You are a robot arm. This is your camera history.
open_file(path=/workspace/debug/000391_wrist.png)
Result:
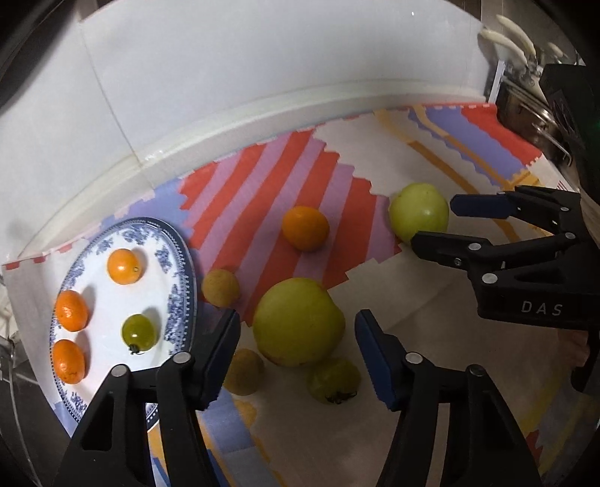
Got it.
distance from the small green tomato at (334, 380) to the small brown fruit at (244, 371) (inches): 1.9
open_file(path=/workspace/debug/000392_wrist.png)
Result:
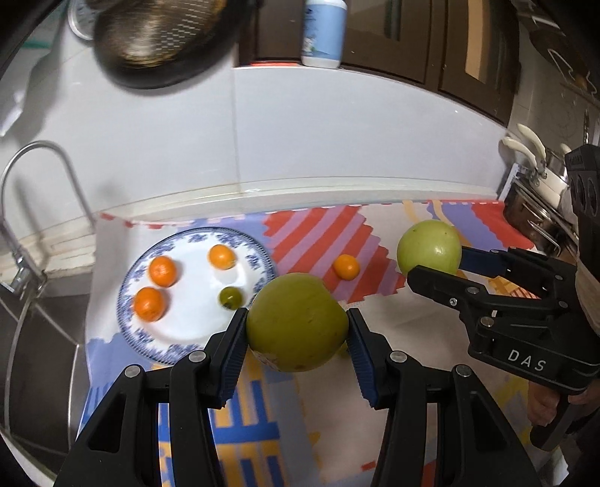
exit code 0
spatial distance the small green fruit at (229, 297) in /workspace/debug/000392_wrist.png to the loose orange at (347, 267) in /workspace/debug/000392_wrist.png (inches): 5.6
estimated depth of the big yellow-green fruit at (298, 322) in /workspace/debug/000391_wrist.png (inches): 4.1
